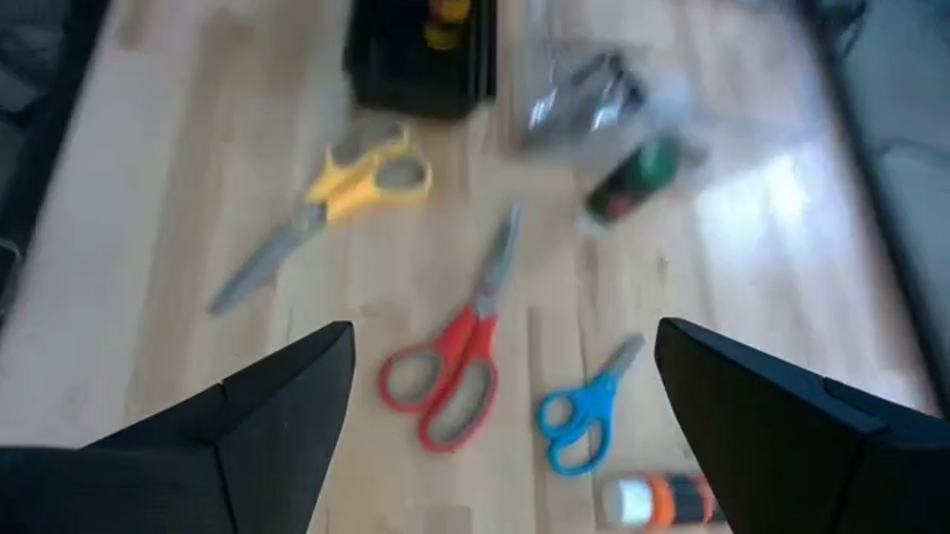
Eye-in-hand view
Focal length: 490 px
To bring the fingertips to the red scissors at x=451, y=370, the gripper must move 25 millimeters left, 126 millimeters down and 184 millimeters forward.
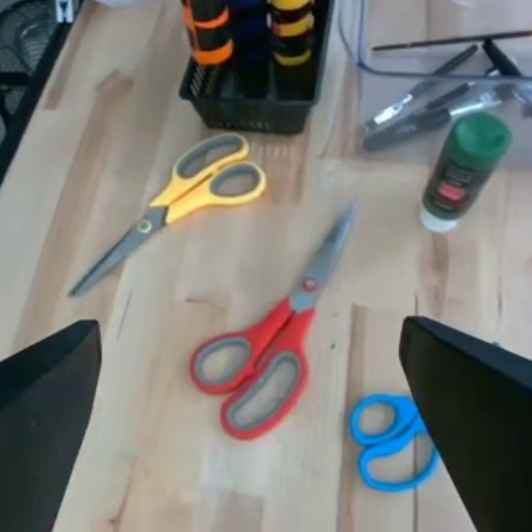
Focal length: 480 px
To bring the fingertips to the pots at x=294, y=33, the gripper must move 56 millimeters right, 96 millimeters up and 366 millimeters forward.
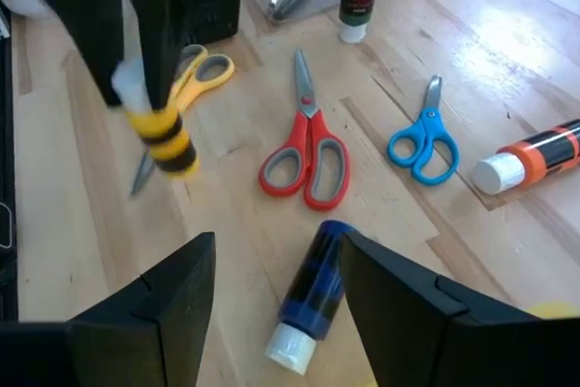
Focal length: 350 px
To bring the fingertips to the white cap, the gripper must move 13 millimeters right, 104 millimeters down and 66 millimeters forward.
